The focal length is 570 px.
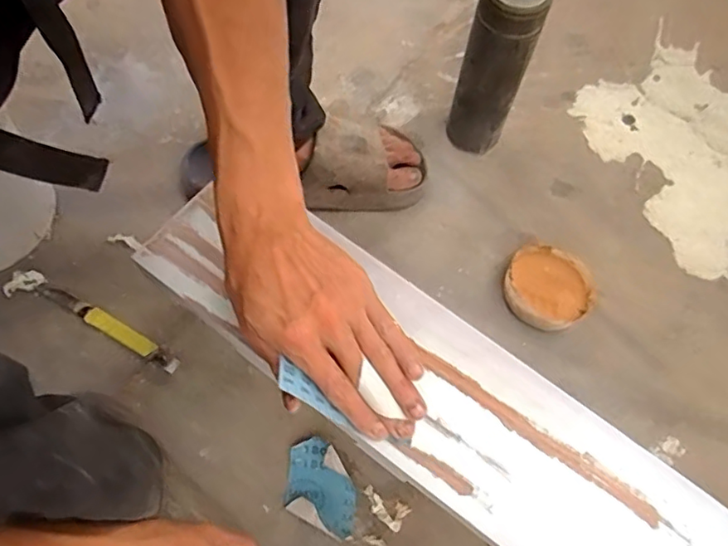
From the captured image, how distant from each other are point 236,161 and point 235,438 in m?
0.320

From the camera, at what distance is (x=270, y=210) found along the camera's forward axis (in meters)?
0.383

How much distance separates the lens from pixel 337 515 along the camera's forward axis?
0.545 meters

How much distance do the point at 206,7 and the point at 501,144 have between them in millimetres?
487

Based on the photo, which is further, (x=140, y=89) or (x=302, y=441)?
(x=140, y=89)

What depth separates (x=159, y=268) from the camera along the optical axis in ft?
1.497

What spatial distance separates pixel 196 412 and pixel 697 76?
78.1cm

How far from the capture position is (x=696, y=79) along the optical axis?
2.624 feet

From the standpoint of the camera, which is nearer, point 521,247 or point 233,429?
point 233,429

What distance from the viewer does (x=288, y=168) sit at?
0.388 metres

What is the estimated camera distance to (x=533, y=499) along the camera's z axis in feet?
1.257

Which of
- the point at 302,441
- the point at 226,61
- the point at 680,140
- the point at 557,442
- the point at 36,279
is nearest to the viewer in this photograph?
the point at 226,61

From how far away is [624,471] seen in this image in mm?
392

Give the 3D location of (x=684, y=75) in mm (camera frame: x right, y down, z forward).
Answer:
(438, -267, 804)

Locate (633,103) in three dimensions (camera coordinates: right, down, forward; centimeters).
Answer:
(36.1, -22.4, 78.5)

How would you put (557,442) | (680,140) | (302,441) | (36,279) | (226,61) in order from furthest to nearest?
(680,140) → (36,279) → (302,441) → (557,442) → (226,61)

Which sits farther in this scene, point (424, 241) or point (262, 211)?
point (424, 241)

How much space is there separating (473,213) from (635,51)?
36.1 cm

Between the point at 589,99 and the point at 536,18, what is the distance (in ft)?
0.847

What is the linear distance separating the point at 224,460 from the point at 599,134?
61.5 centimetres

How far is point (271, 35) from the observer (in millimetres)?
363

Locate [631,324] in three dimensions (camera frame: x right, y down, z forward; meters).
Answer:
(0.302, 0.060, 0.638)

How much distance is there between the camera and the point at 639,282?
2.186 ft
